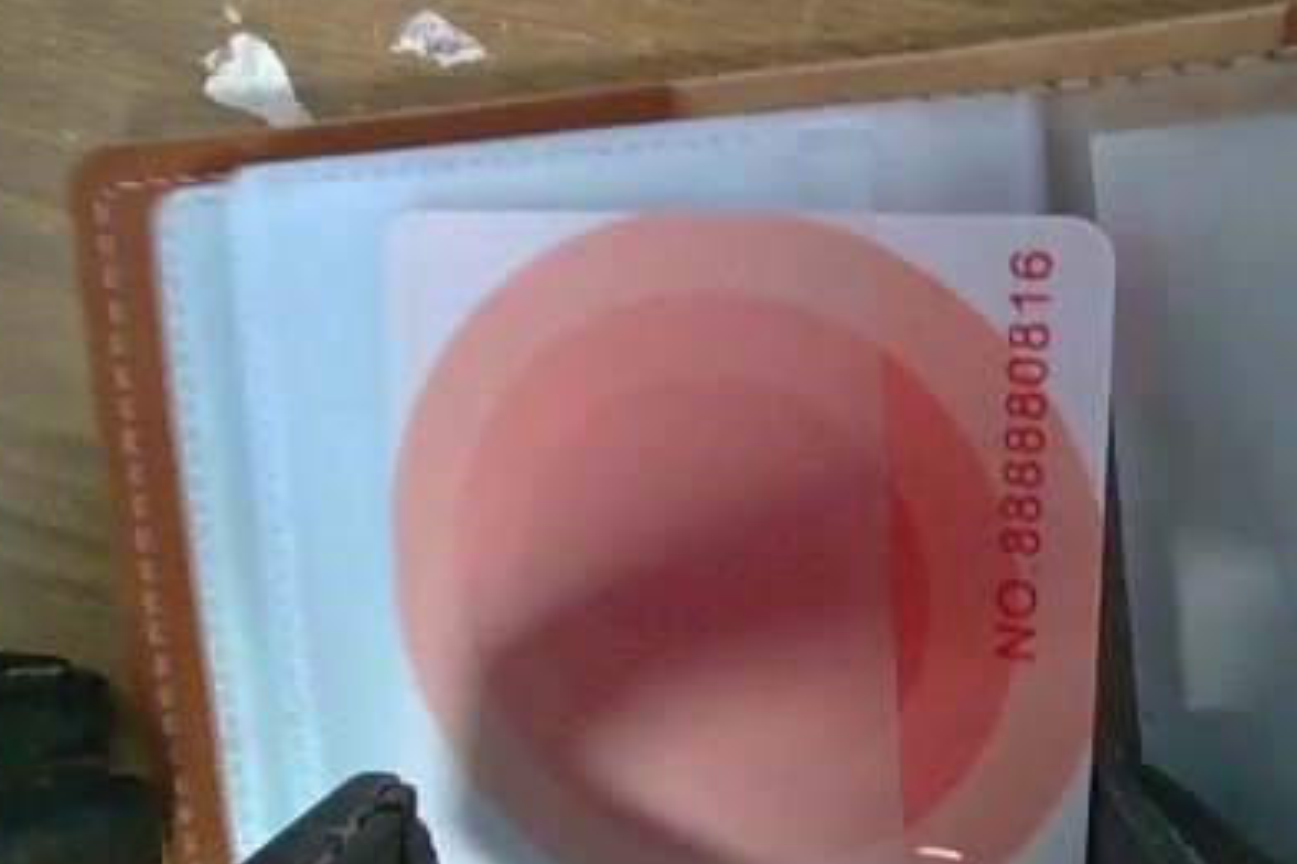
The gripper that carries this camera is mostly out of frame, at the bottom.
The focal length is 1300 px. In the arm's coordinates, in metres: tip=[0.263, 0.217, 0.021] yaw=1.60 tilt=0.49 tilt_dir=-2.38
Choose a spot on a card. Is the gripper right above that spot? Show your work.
Card: pixel (749, 478)
Going straight down, the gripper lands at: (756, 844)
Error right in the image ≈ 0.002 m
Error up in the image ≈ 0.028 m
Image right, in the arm's axes = (cos(yaw), sin(yaw)) = (cos(1.60), sin(1.60)) = (-0.029, 1.000)
Image up, in the arm's axes = (-sin(yaw), cos(yaw)) = (-1.000, -0.029)
Move = error right × image right + error up × image up = 0.002 × (-0.029, 1.000) + 0.028 × (-1.000, -0.029) = (-0.028, 0.001) m
New position = tip + move = (0.263, 0.217) + (-0.028, 0.001) = (0.235, 0.218) m
Distance to move = √((-0.028)² + 0.001²) = 0.028 m
Lined up (within 0.02 m)? 0.028 ≥ 0.02, so no
